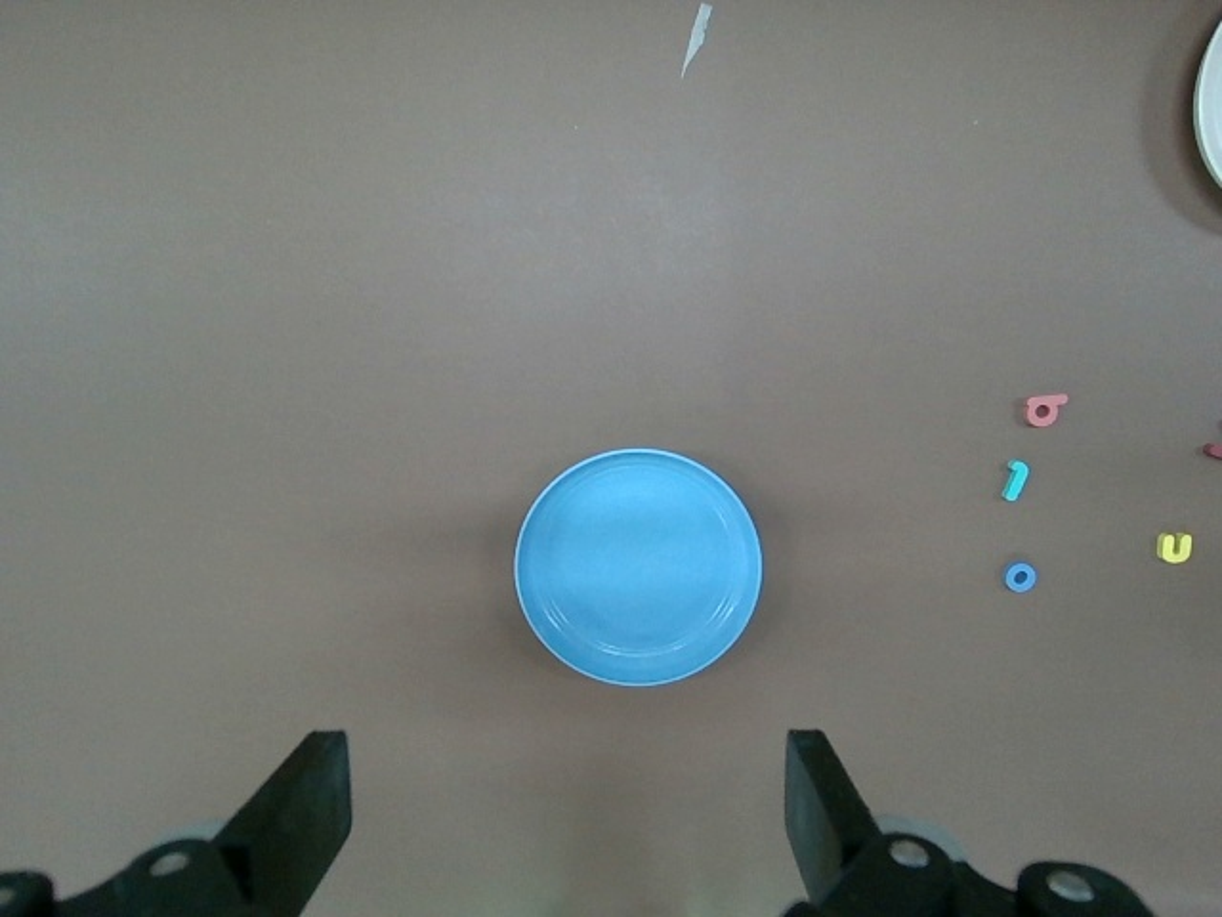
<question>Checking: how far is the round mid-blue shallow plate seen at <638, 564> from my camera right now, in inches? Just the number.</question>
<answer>24.1</answer>
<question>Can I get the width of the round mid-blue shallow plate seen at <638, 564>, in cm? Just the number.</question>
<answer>19.6</answer>
